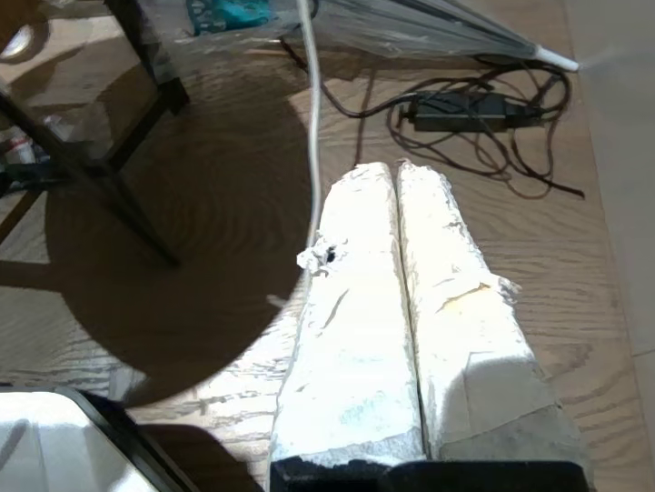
Could you work out the distance between the wooden floor seen at (195, 205) and the point at (145, 171) in cm? Roughly is fine. Don't use digits.
Answer:
Nine centimetres
How far does the wooden floor seen at (195, 205) lie from the point of view of this shot in cm? Roughly is fine. Don't use digits.
Answer:
Eighty centimetres
distance from the point at (38, 404) to the point at (481, 98) in cm? Roughly is fine. Don't use digits.
Answer:
Sixty-one centimetres
Need depth of the point at (649, 300) from the camera. Measure in cm. Roughly is fine. Don't use digits.
Answer:
Sixty centimetres
